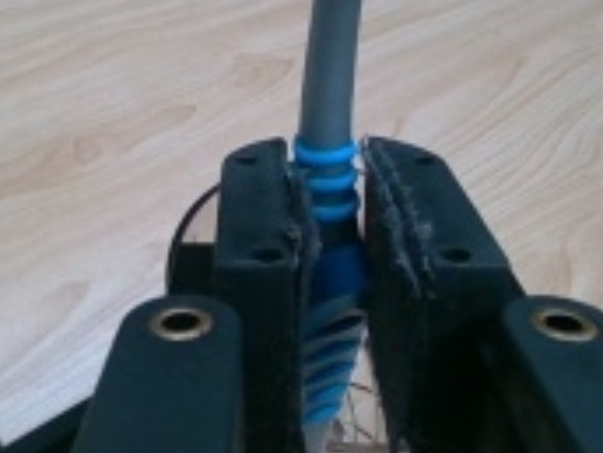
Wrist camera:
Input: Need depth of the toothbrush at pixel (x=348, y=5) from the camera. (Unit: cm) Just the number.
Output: 8.6
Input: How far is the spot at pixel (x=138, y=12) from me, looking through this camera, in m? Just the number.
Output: 0.385
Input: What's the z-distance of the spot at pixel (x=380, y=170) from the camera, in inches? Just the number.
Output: 4.1
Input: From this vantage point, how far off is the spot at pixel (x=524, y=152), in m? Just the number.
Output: 0.384
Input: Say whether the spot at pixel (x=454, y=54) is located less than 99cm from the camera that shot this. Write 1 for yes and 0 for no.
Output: 1
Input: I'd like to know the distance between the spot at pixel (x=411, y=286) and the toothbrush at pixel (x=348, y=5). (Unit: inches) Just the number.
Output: 1.3
